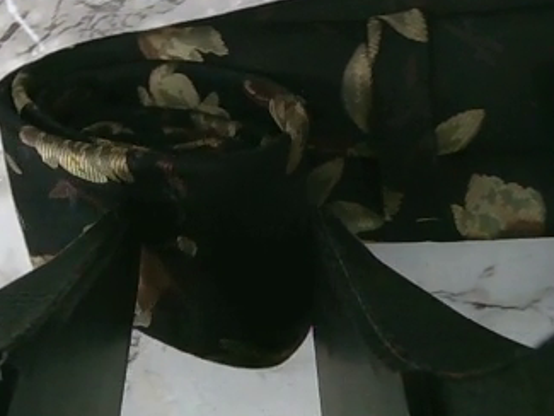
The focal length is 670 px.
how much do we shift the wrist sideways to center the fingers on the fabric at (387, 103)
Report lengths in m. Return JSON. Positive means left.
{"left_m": -0.038}
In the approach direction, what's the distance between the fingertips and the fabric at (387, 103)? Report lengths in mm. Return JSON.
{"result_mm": 24}
